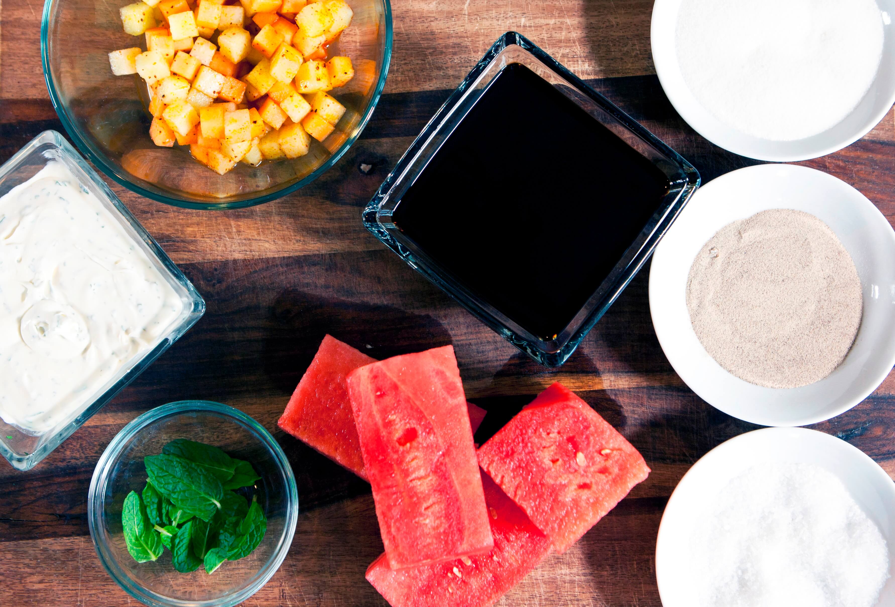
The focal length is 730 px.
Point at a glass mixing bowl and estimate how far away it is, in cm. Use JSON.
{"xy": [133, 478], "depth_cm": 33.4}
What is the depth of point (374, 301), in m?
0.341
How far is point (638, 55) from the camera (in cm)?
34.0
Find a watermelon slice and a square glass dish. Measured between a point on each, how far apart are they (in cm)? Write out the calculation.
Watermelon slice: pixel (420, 457), depth ≈ 30.3 cm
Square glass dish: pixel (543, 169), depth ≈ 31.6 cm
Difference across the image ≈ 13.3 cm
Depth difference = 31.6 - 30.3 = 1.3 cm
Straight-line distance = sqrt(difference across the image^2 + depth difference^2) = sqrt(13.3^2 + 1.3^2) = 13.4 cm
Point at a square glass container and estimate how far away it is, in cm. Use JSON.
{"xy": [460, 214], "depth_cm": 31.7}
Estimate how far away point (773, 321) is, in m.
0.332
